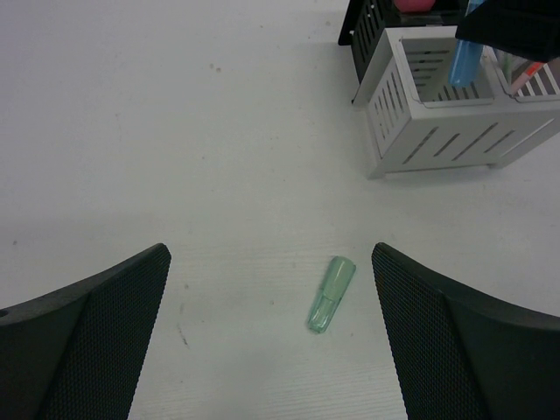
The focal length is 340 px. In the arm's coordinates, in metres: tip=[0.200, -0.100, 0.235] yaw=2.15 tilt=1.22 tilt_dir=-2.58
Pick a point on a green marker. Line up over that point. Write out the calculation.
Green marker: pixel (332, 293)
Where the gripper would land: (264, 314)
Gap right in the image: about 0.071 m
Gap up in the image: about 0.021 m
Image right, in the arm's axes = (cos(yaw), sin(yaw)) = (cos(2.15), sin(2.15)) = (-0.547, 0.837)
Image up, in the arm's axes = (-sin(yaw), cos(yaw)) = (-0.837, -0.547)
Move = gap right * image right + gap up * image up = 0.071 * (-0.547, 0.837) + 0.021 * (-0.837, -0.547) = (-0.056, 0.048) m
New position = tip + move = (0.200, -0.100) + (-0.056, 0.048) = (0.144, -0.052) m
Distance to move = sqrt((-0.056)^2 + 0.048^2) = 0.074 m
Lined up already (within 0.02 m)? 0.074 >= 0.02, so no
